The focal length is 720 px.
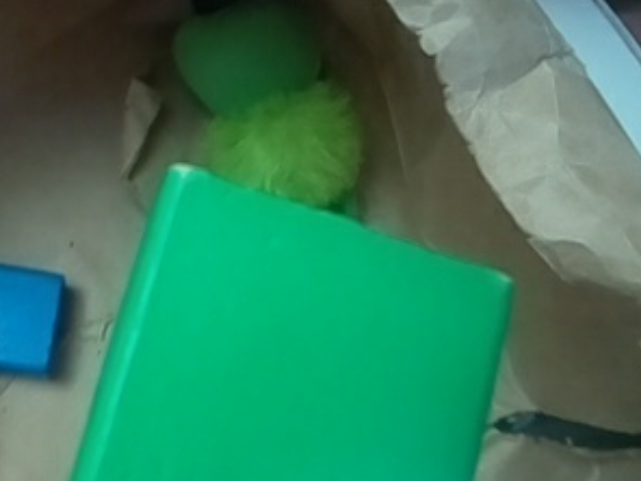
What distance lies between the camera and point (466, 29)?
0.405ft

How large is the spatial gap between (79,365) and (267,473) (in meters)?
0.164

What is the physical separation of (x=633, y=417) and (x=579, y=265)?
0.186 feet

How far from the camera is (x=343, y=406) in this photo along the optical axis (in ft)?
0.230

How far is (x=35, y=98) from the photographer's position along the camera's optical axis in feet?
0.740

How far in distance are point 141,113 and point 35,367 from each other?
0.271 feet

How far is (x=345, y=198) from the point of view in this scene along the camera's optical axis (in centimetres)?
22.1

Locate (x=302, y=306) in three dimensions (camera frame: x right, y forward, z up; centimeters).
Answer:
(-0.2, 7.0, -0.6)

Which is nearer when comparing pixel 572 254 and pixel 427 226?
pixel 572 254

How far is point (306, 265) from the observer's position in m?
0.071

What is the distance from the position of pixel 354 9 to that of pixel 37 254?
0.386ft

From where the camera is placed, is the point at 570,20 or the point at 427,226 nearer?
the point at 427,226

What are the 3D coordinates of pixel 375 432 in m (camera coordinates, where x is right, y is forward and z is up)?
(0.006, 0.071, -0.019)

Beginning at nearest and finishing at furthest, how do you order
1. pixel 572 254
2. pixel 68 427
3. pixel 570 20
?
pixel 572 254 → pixel 68 427 → pixel 570 20

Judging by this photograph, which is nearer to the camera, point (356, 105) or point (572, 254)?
point (572, 254)

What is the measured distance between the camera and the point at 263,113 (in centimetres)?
20.9

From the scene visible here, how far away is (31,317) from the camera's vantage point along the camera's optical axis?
19.7 cm

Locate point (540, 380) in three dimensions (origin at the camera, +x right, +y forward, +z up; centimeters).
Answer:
(6.0, 20.5, -3.8)

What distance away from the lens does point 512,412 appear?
214mm

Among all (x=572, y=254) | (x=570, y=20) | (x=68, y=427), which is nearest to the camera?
(x=572, y=254)

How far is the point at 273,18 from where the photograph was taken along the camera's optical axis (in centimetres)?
21.2

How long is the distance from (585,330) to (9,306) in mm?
151
